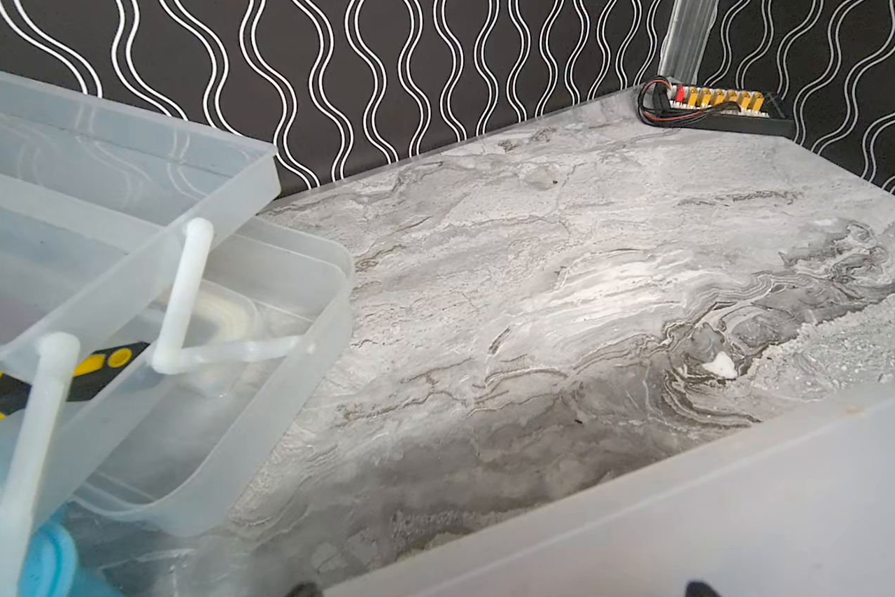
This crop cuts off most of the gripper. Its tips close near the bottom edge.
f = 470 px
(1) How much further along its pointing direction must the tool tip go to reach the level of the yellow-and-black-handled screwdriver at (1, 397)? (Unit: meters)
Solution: About 0.076 m
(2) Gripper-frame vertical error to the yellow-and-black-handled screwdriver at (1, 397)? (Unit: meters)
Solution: 0.021 m down
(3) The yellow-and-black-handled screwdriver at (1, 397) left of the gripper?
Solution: Yes
